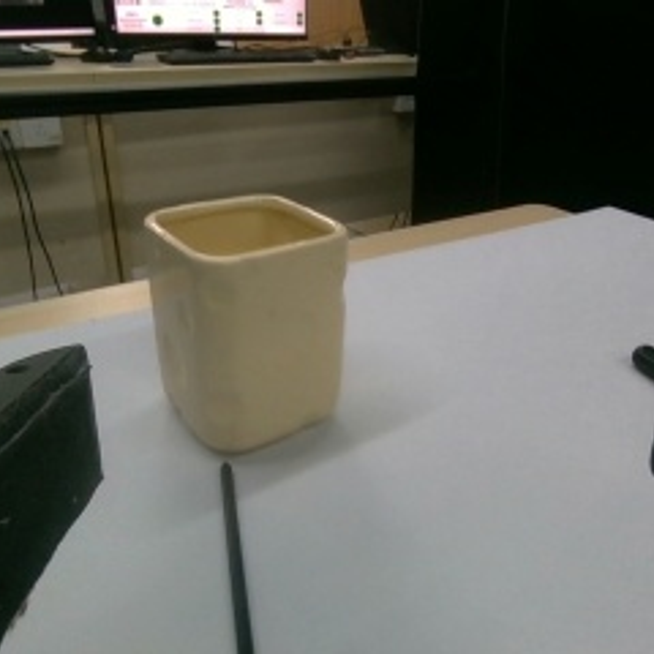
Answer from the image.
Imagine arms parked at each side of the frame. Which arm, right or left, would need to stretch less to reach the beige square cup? left
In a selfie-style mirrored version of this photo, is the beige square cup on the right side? yes
